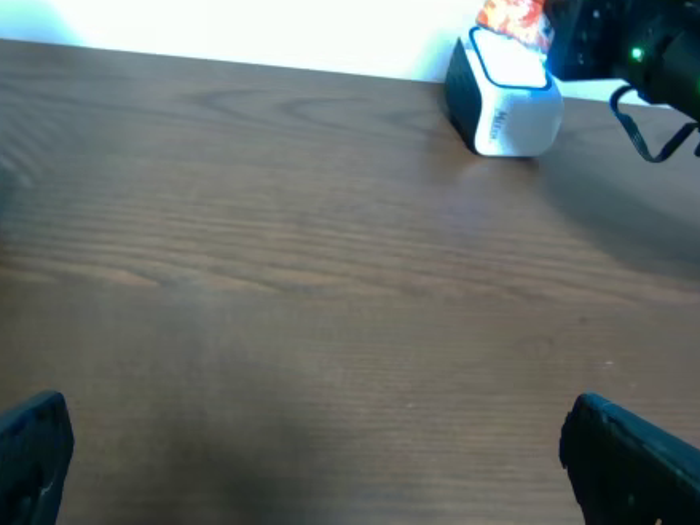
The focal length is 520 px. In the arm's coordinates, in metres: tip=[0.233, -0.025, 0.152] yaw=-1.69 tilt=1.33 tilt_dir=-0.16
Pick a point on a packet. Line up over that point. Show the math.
Packet: at (512, 5)
Going straight down, the gripper lands: below the picture
Offset right in the picture ≈ 0.173 m
Offset up in the picture ≈ 0.406 m
Picture right, in the arm's axes = (cos(yaw), sin(yaw)) = (cos(-1.69), sin(-1.69)) = (-0.119, -0.993)
Picture up, in the arm's axes = (-sin(yaw), cos(yaw)) = (0.993, -0.119)
Move = offset right · picture right + offset up · picture up = 0.173 · (-0.119, -0.993) + 0.406 · (0.993, -0.119) = (0.383, -0.220) m
Target = tip + move = (0.233, -0.025) + (0.383, -0.220) = (0.616, -0.245) m
Length of the move = √(0.383² + (-0.220)²) = 0.442 m
Lined up to begin with (within 0.02 m)? 0.442 ≥ 0.02, so no
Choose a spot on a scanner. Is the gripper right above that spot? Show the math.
Scanner: at (506, 96)
Going straight down, the gripper lands: below the picture
Offset right in the picture ≈ 0.189 m
Offset up in the picture ≈ 0.385 m
Picture right, in the arm's axes = (cos(yaw), sin(yaw)) = (cos(-1.69), sin(-1.69)) = (-0.119, -0.993)
Picture up, in the arm's axes = (-sin(yaw), cos(yaw)) = (0.993, -0.119)
Move = offset right · picture right + offset up · picture up = 0.189 · (-0.119, -0.993) + 0.385 · (0.993, -0.119) = (0.360, -0.233) m
Target = tip + move = (0.233, -0.025) + (0.360, -0.233) = (0.593, -0.258) m
Length of the move = √(0.360² + (-0.233)²) = 0.429 m
Lined up (within 0.02 m)? 0.429 ≥ 0.02, so no
